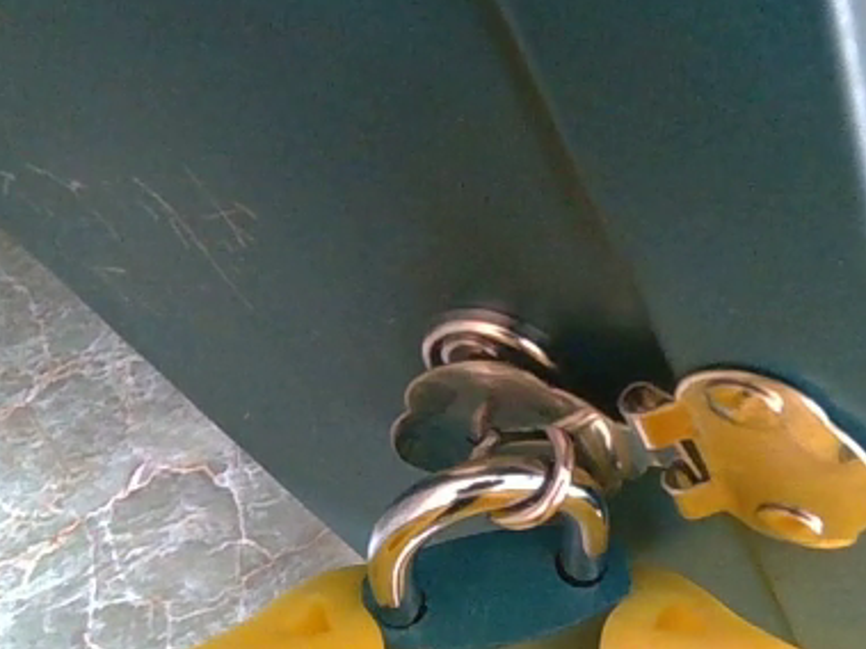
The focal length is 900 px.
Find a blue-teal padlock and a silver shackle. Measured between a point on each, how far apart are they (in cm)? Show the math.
Blue-teal padlock: pixel (487, 618), depth: about 7.7 cm
Silver shackle: pixel (499, 485), depth: about 7.1 cm
Gap in the image plane: about 1.3 cm
Depth gap = 7.7 - 7.1 = 0.6 cm
Total distance = sqrt(gap in the image plane^2 + depth gap^2) = sqrt(1.3^2 + 0.6^2) = 1.4 cm
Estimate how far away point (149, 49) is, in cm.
6.2
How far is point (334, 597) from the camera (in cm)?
8.3
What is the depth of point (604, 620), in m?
0.080
